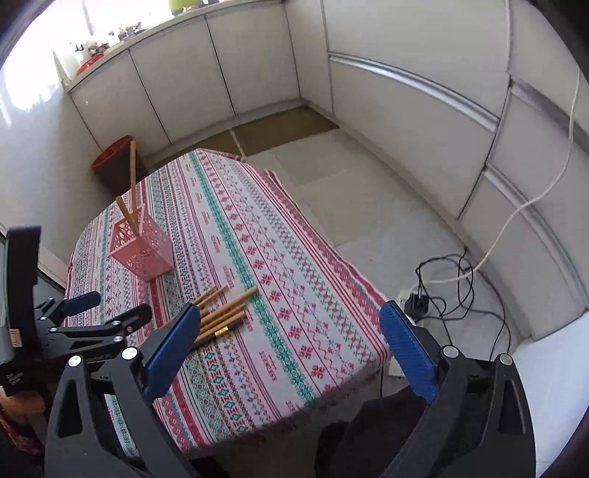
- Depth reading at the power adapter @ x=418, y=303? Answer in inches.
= 16
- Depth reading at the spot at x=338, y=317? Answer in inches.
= 10
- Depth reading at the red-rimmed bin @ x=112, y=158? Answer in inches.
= 29
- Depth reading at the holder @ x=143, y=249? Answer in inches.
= 11
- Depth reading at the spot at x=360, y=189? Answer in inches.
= 30
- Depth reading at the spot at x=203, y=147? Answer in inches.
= 44
